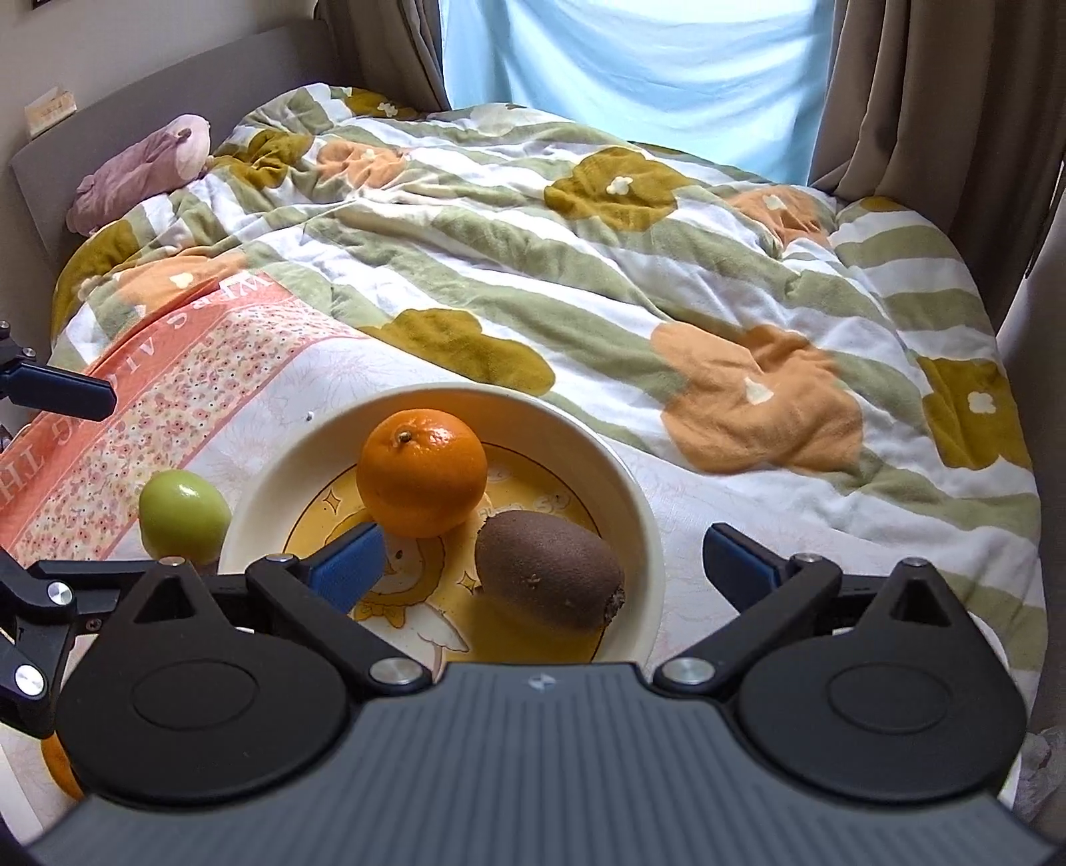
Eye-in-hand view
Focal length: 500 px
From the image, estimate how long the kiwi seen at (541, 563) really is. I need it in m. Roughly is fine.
Looks like 0.07 m.
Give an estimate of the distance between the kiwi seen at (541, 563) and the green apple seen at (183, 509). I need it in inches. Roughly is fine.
I'd say 7 in.
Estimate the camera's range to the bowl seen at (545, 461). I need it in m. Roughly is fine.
Around 0.25 m.
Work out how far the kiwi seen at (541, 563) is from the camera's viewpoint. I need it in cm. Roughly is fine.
19 cm from the camera.
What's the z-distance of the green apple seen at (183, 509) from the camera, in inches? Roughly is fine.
About 8 in.
